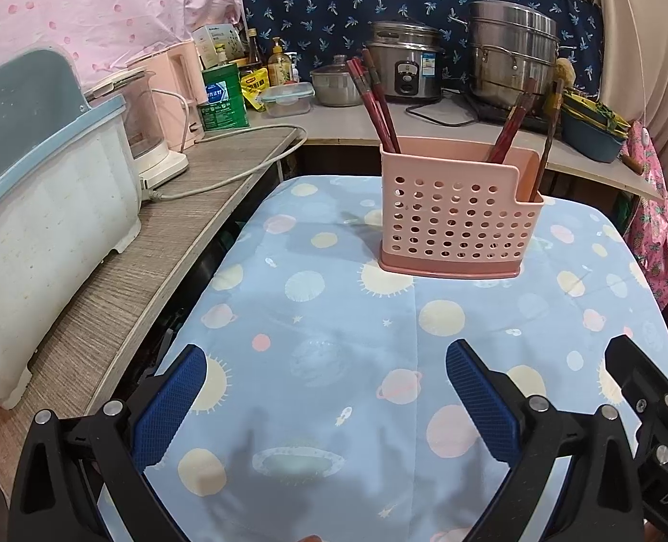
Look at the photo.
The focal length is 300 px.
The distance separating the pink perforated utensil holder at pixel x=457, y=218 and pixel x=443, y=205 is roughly 2.2 cm.
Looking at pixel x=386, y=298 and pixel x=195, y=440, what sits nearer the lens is pixel x=195, y=440.
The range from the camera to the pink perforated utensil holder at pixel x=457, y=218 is 28.0 cm.
